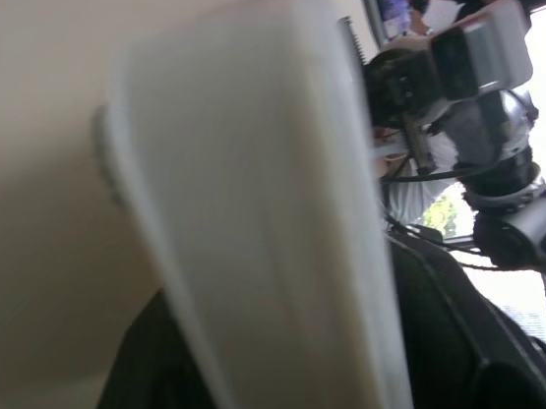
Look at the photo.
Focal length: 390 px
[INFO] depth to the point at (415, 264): 2.6 inches
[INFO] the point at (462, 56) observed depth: 8.4 inches
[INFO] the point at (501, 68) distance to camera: 8.5 inches
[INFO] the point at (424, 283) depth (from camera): 2.5 inches
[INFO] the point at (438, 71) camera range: 8.8 inches
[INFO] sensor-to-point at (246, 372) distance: 2.4 inches
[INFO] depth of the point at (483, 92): 8.7 inches
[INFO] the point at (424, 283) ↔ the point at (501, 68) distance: 7.9 inches
